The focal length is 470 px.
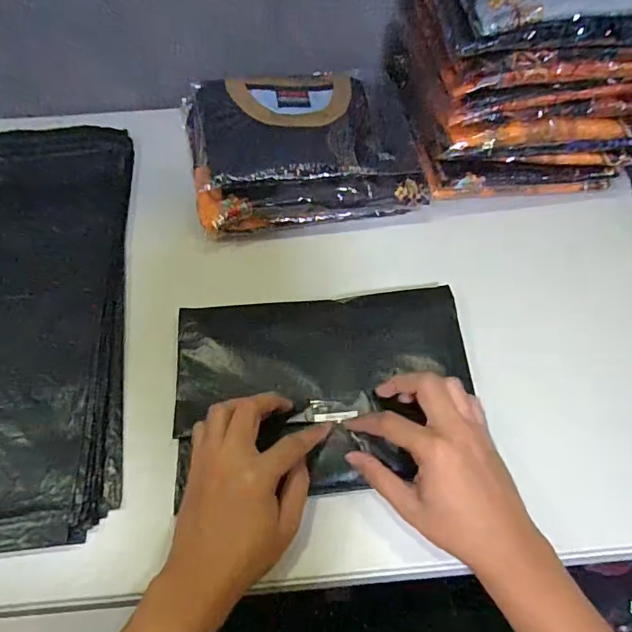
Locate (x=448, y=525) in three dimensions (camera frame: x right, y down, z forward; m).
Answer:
(0.096, 0.152, 0.344)

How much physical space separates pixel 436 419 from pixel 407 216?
0.284 meters

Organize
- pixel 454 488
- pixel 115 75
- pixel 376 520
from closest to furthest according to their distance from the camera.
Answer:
pixel 454 488 < pixel 376 520 < pixel 115 75

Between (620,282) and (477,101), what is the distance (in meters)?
0.254

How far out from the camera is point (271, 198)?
52.4 cm

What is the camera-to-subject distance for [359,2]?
59.1cm

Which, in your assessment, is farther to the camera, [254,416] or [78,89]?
[78,89]

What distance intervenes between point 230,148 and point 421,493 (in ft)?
1.321

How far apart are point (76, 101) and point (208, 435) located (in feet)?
1.551

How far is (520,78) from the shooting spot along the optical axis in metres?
0.449

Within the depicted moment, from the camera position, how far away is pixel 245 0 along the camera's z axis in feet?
1.965

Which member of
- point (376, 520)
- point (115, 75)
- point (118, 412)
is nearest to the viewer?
point (376, 520)

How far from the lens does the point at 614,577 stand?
2.721ft

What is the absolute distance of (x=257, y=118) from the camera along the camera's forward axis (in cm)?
54.8

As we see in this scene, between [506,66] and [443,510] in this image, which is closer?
[443,510]

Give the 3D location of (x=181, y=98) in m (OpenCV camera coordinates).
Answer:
(-0.184, -0.296, 0.645)

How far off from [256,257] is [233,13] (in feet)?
1.038

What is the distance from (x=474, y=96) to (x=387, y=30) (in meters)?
0.203

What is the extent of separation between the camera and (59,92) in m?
0.577

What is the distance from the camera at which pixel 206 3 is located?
0.594m

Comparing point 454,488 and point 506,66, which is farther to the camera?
point 506,66

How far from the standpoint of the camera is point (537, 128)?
1.601ft

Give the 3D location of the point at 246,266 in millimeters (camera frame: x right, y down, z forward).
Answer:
(-86, -62, 589)
